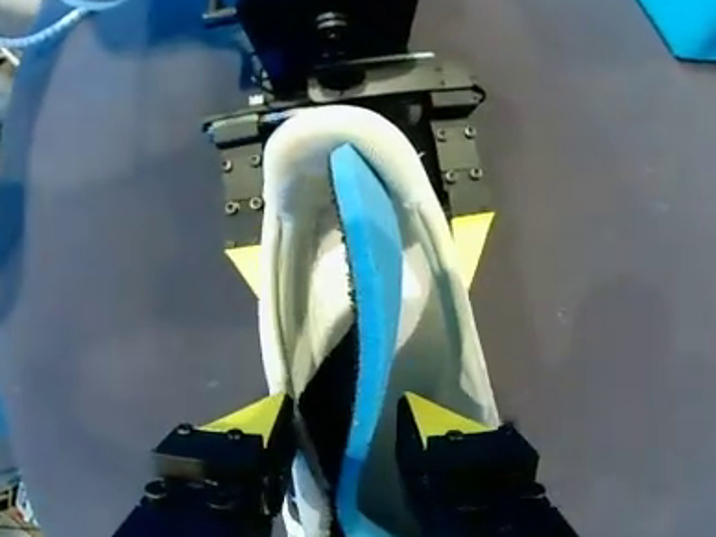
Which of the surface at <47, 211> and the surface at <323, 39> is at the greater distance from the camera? The surface at <47, 211>
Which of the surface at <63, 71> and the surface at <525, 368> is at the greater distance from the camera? The surface at <63, 71>
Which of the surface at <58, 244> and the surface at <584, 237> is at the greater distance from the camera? The surface at <58, 244>
